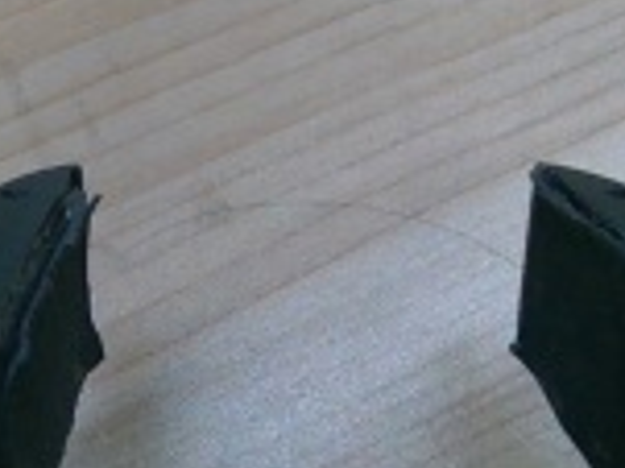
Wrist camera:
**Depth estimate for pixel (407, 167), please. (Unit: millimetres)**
139 mm, roughly.

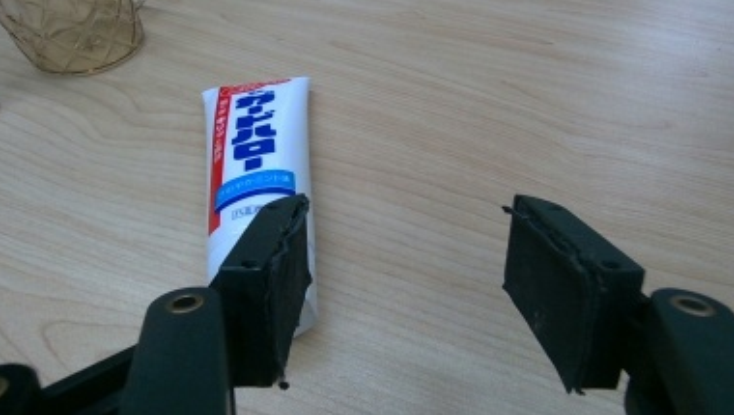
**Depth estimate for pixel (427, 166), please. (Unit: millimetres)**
214 mm, roughly.

